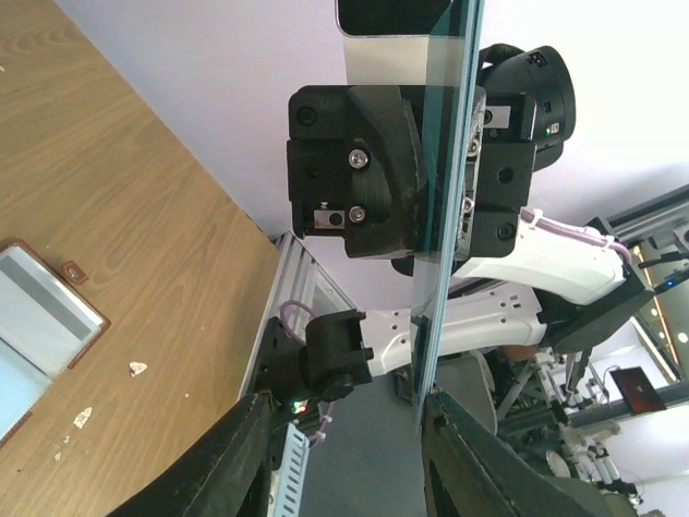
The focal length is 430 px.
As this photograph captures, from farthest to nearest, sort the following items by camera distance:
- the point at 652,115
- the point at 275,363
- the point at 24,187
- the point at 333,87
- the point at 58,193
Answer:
the point at 652,115 > the point at 275,363 > the point at 58,193 > the point at 24,187 > the point at 333,87

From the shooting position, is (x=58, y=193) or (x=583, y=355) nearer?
(x=58, y=193)

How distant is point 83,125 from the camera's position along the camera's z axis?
0.470 metres

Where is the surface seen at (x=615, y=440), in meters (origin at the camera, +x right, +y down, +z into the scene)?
(2.167, 1.453, 3.379)

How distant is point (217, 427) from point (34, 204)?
0.406 metres

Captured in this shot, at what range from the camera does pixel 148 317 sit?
43.1cm

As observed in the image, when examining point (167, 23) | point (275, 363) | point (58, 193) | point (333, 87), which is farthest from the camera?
point (167, 23)

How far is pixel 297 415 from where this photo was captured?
21.40 inches

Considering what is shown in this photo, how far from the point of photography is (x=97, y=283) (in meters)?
0.399

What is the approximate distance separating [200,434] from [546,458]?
3053mm

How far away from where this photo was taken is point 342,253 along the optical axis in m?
0.794

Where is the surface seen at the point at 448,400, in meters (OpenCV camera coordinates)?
(0.021, 0.028, 0.084)

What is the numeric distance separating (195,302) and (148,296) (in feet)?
0.210

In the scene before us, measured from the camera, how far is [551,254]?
36.8 cm

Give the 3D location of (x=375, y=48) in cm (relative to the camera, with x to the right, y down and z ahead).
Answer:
(1.2, -8.0, 16.4)

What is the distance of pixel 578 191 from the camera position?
687 mm

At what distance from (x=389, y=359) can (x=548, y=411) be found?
11.493ft

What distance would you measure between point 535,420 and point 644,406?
0.759 metres

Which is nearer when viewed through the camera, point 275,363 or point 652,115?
point 275,363

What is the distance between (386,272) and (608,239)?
446 mm

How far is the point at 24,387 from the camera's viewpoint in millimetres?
300

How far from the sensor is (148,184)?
51.9 cm

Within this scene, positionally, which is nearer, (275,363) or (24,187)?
(24,187)
